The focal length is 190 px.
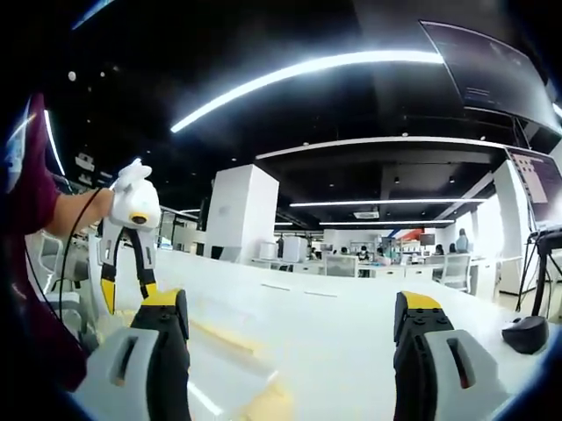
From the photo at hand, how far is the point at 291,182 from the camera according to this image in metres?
4.402

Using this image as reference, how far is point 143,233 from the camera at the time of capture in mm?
210

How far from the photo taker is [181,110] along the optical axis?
2.258 meters

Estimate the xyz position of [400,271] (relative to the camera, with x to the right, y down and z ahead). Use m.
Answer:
(1.434, 0.758, 2.057)

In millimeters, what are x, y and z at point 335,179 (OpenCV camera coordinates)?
(983, -783, 4093)

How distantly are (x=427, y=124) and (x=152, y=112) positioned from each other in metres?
4.593

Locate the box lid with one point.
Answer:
[219,374]

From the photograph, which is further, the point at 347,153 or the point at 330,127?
the point at 347,153

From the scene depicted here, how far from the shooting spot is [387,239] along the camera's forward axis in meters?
5.117

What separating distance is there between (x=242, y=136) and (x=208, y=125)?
64.8 centimetres

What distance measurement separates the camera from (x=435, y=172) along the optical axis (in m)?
3.130

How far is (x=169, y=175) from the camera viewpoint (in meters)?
4.104

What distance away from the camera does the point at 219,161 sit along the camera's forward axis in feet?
12.044

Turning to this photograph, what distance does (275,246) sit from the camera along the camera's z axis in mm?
3147

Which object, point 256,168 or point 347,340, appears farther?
point 256,168

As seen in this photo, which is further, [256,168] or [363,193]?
[363,193]

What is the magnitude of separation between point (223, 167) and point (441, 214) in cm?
666.7

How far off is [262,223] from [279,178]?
3.907ft
